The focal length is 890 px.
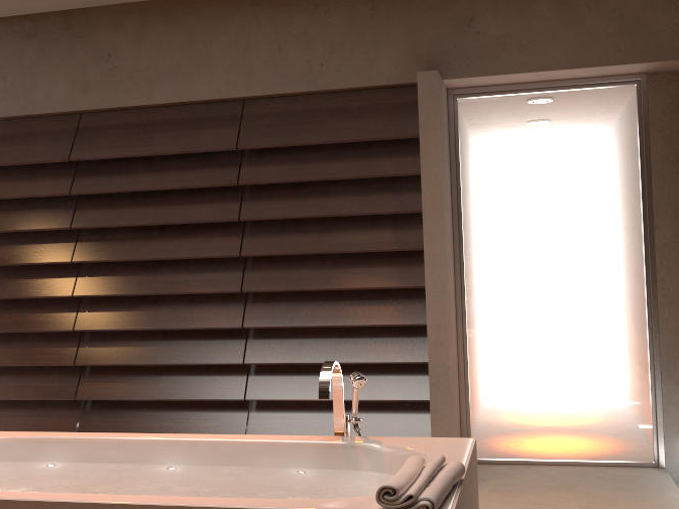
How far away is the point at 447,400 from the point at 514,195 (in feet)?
3.88

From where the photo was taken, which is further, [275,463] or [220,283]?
[220,283]

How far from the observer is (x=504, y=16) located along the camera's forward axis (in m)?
4.49

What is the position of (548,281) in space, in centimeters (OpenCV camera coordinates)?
(109, 14, 473)

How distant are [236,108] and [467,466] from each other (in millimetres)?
2831

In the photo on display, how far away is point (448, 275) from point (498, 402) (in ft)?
2.68

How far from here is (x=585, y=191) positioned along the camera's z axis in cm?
469

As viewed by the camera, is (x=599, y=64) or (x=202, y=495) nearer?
(x=202, y=495)

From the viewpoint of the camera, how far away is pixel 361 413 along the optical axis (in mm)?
4626

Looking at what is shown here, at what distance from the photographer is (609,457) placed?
4.66 metres

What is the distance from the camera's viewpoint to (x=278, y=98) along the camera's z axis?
4821 millimetres

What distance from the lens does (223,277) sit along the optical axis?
15.6ft

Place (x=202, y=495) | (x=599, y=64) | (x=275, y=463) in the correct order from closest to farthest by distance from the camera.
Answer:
(x=202, y=495)
(x=275, y=463)
(x=599, y=64)

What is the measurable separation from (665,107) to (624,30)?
1.57 feet

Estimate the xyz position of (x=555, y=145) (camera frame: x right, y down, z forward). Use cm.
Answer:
(113, -57, 472)

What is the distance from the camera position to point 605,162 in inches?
184

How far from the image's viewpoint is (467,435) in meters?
4.81

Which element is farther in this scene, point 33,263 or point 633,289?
point 33,263

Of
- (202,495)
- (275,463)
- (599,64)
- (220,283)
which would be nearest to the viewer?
(202,495)

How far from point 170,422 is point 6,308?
1185 millimetres

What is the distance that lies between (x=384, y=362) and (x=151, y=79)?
6.58ft

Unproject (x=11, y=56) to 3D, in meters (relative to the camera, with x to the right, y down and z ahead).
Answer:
(-1.89, -1.14, 5.07)

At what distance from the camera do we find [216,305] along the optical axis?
4.79 meters
